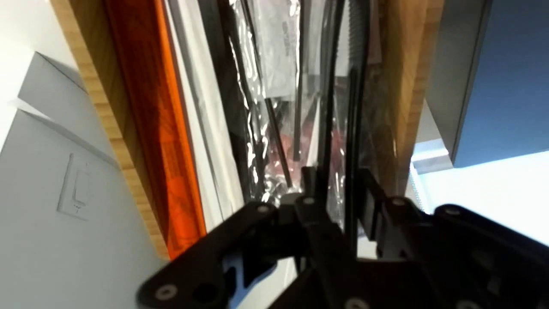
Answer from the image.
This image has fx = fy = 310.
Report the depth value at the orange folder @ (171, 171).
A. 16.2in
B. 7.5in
B
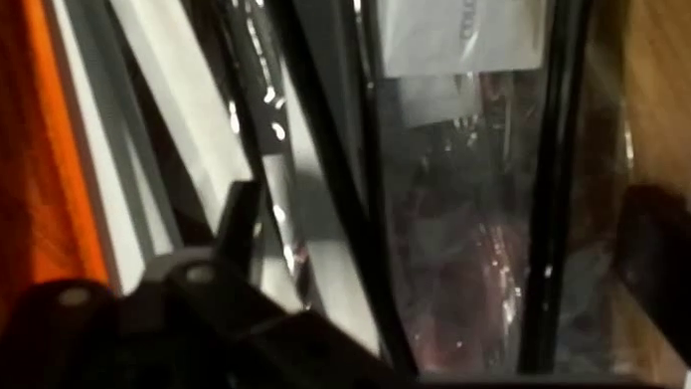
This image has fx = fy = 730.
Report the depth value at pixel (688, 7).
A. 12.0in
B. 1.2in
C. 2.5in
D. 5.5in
D
